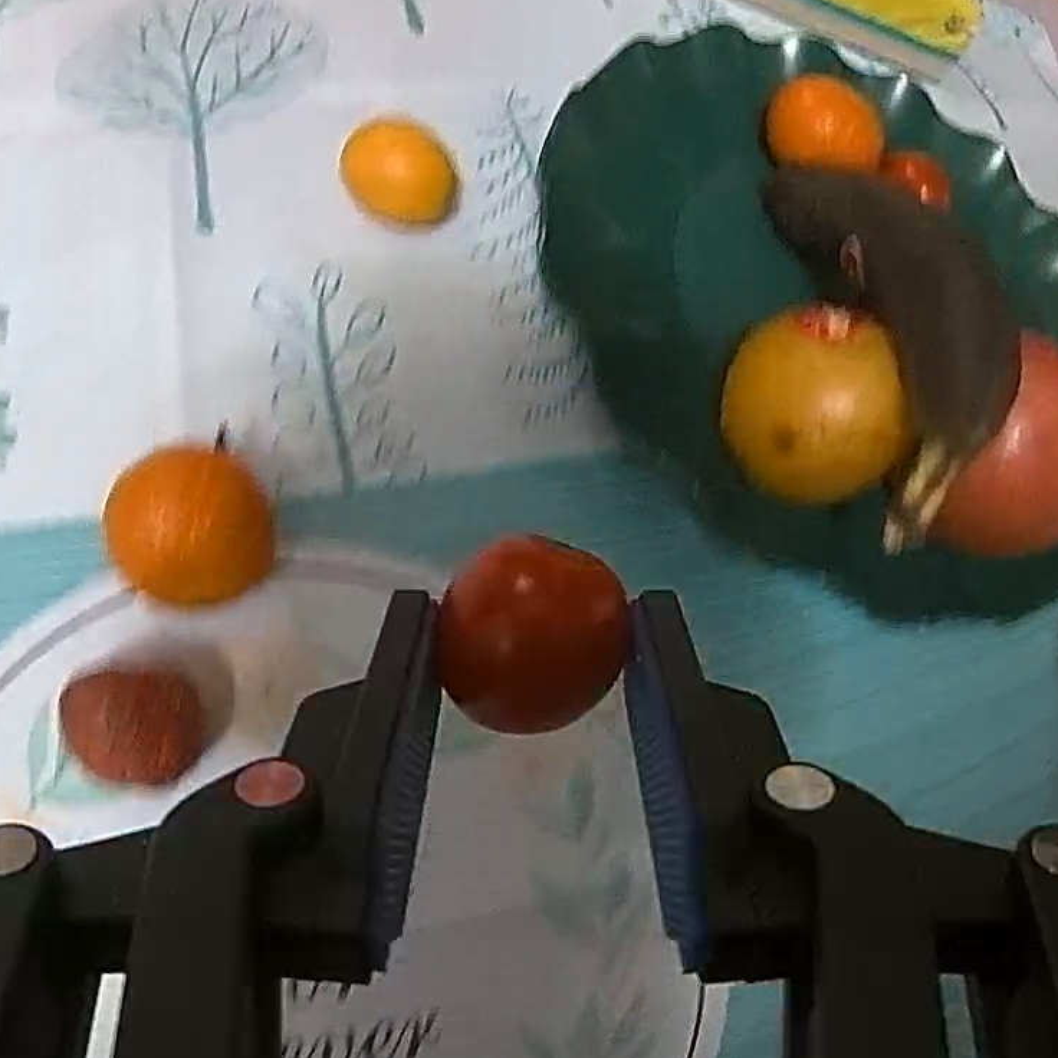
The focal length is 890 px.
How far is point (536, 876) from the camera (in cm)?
18.8
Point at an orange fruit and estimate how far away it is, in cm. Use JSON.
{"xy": [814, 120], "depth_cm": 29.4}
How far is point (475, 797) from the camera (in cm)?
19.4
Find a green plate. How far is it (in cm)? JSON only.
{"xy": [663, 256], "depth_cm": 28.1}
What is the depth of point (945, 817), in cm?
21.5
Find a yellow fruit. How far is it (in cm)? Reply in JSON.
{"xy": [398, 171], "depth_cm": 25.1}
